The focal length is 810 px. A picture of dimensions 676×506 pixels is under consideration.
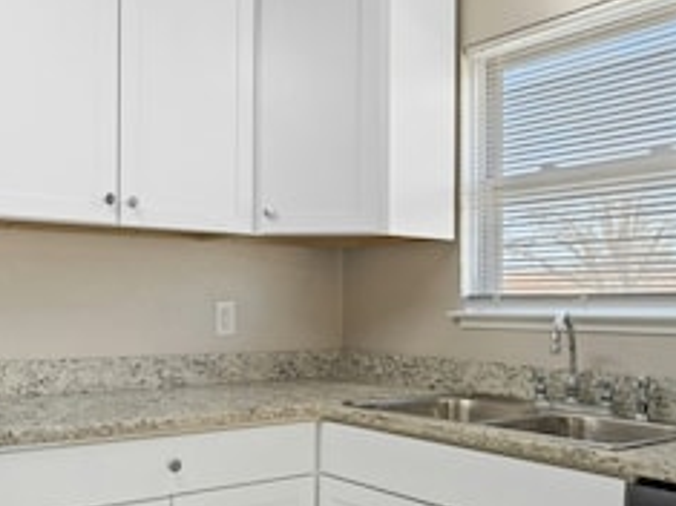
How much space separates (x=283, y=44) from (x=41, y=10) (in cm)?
75

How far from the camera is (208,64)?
246 centimetres

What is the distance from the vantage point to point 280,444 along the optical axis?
2169mm

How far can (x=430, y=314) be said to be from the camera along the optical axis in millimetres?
2823

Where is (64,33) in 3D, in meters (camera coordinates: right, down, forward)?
(-0.73, -0.57, 2.16)

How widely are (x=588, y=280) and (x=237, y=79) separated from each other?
1225mm

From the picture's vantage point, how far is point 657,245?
2295 millimetres

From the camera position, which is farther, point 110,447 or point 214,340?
point 214,340

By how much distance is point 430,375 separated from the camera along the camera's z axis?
9.08 feet

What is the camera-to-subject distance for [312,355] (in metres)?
3.03

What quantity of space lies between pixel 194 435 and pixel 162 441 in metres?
0.09

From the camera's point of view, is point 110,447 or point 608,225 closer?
point 110,447

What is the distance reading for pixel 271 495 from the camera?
2138 mm

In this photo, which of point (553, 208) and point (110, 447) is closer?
point (110, 447)

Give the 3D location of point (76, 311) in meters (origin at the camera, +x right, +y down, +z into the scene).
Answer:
(-0.81, 0.19, 2.45)

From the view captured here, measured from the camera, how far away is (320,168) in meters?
2.54

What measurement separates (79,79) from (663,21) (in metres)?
1.59

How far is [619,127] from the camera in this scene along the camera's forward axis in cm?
242

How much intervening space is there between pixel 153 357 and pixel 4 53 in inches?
40.8

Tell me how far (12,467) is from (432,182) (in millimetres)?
1562

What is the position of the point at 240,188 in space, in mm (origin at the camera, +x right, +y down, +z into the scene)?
(-308, -190, 2508)
